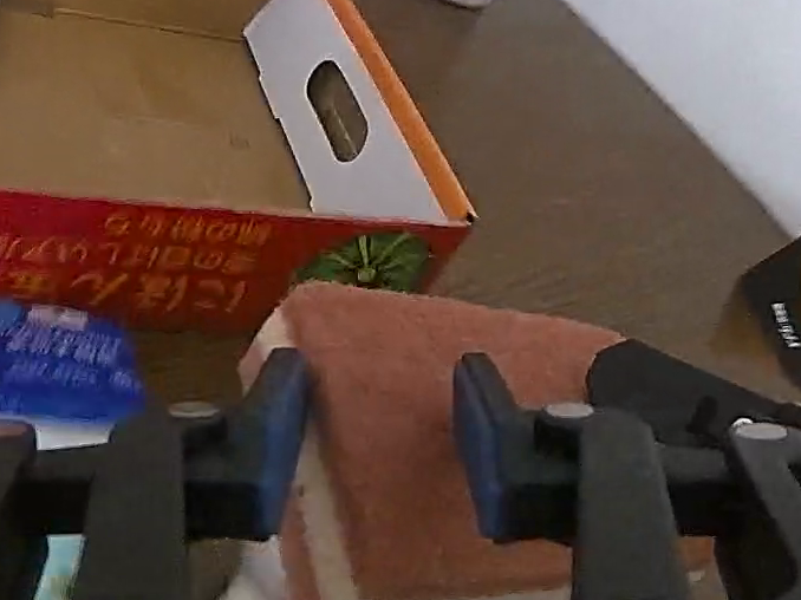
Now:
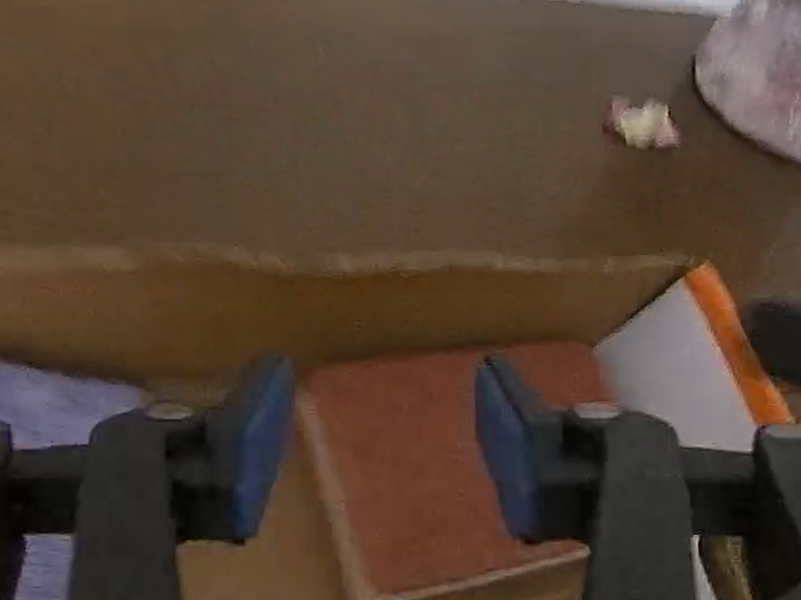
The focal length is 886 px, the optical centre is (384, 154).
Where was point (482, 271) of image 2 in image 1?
out of view
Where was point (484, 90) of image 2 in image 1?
out of view
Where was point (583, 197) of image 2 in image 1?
out of view
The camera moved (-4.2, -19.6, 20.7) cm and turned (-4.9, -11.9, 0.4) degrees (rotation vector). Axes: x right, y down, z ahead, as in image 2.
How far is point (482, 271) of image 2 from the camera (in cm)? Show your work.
Same point in image 1: out of view, so can't triangulate
Estimated depth: about 25.5 cm
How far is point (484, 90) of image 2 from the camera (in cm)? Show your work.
Same point in image 1: out of view, so can't triangulate
Estimated depth: about 43.9 cm
